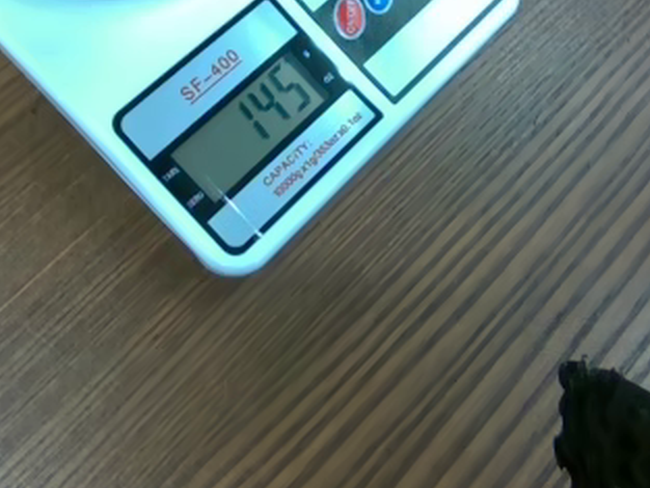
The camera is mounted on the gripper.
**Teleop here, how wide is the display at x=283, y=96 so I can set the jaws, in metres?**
roughly 0.020 m

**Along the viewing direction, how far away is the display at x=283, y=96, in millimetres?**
Maybe 213 mm.

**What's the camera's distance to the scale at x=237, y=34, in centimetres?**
The scale at x=237, y=34 sits about 21.4 cm away.

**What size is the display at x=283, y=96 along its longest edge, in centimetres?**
close to 4.9 cm

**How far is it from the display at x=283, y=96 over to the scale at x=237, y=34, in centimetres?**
Around 2.5 cm.

